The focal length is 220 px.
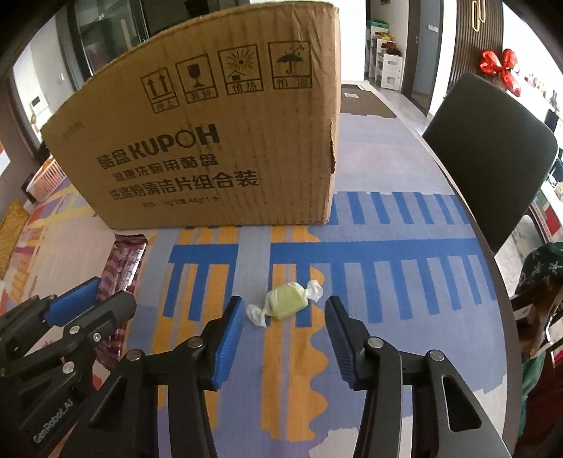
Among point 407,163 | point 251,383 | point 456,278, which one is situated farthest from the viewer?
point 407,163

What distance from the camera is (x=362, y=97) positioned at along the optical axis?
338 mm

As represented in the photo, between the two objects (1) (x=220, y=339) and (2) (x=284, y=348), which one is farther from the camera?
(2) (x=284, y=348)

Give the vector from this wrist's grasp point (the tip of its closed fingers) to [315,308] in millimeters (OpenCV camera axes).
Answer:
(19, 5, 5)

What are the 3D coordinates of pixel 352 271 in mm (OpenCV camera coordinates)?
(47, 20, 146)

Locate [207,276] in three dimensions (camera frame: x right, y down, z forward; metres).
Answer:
(-0.058, 0.025, 0.153)

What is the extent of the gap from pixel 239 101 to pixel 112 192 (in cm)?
13.6

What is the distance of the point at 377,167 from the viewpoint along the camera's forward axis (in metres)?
0.205

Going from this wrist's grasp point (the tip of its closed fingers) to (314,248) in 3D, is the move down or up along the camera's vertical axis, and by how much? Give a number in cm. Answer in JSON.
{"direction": "up", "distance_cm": 3.2}

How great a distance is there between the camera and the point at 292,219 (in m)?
0.161

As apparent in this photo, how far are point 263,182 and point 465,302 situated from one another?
0.173 m

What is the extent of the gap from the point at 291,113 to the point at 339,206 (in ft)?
0.342

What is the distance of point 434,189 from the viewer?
0.184m

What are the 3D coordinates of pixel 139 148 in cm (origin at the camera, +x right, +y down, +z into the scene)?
(-9.0, -5.8, 10.2)

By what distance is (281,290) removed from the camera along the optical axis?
131 mm

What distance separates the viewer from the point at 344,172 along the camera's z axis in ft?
0.667

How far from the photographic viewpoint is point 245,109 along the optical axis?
0.087 m

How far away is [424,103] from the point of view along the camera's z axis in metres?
2.016

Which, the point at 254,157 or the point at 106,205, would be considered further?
the point at 106,205

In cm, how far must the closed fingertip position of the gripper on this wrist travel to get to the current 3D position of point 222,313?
4.5

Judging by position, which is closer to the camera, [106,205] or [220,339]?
[220,339]

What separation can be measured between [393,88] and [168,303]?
367.1cm

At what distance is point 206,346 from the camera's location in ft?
0.245

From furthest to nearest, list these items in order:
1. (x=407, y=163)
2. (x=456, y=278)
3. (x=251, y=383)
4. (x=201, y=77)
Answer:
(x=407, y=163), (x=456, y=278), (x=251, y=383), (x=201, y=77)

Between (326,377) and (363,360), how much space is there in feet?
0.176

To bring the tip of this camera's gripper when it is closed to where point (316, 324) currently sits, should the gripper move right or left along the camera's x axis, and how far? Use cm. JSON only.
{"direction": "right", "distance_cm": 1.9}
